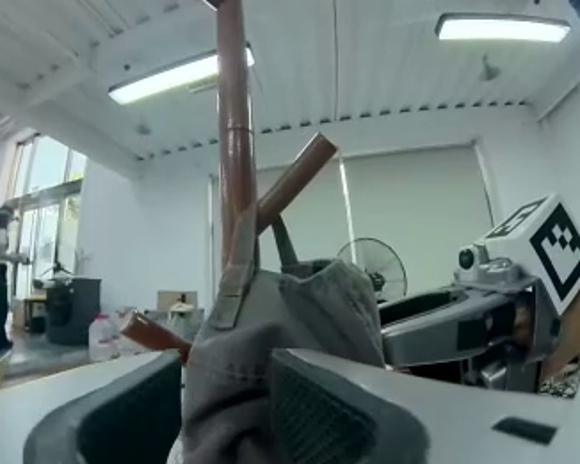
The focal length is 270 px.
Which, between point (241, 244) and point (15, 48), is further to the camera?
point (15, 48)

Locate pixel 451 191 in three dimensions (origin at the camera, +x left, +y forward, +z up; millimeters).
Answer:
(-2009, 3231, 481)

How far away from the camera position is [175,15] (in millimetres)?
1416

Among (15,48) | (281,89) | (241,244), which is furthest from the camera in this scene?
(281,89)

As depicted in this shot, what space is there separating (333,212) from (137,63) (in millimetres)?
2641

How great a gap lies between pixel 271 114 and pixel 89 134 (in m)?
2.211

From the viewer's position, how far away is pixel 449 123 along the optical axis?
122.90 inches

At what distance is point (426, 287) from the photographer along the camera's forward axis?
3.154 meters

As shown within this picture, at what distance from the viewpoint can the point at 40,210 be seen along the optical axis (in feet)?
12.762

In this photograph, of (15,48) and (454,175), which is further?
(454,175)

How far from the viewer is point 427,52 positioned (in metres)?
2.146

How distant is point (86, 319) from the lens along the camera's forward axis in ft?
8.604

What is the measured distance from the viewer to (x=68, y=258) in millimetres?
3554

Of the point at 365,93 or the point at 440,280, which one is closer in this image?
the point at 365,93

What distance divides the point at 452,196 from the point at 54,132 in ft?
15.312

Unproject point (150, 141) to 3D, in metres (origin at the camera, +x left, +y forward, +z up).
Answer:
(1.782, 3.065, 1.198)

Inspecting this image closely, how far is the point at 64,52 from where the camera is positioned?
1.275 m

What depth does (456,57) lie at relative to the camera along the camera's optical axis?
220.8cm

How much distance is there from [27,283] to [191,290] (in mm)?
3854

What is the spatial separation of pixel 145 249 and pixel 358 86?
10.750ft

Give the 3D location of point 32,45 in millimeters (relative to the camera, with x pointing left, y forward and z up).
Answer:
(1943, 1225, 1511)

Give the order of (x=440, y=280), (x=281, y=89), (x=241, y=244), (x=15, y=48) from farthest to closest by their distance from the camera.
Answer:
(x=440, y=280)
(x=281, y=89)
(x=15, y=48)
(x=241, y=244)

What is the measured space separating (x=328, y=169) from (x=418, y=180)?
1.130 m
